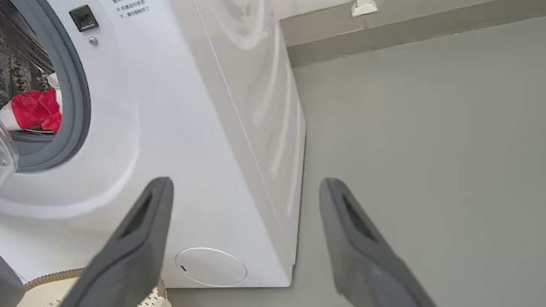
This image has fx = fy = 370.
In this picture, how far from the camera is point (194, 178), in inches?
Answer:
16.2in
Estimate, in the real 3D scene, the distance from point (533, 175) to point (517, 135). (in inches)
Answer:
3.8in
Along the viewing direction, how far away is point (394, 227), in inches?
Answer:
23.6in
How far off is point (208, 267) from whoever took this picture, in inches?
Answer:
21.0in
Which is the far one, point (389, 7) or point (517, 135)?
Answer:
point (389, 7)
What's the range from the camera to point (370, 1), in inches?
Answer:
40.9in
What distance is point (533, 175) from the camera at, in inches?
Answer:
23.6in
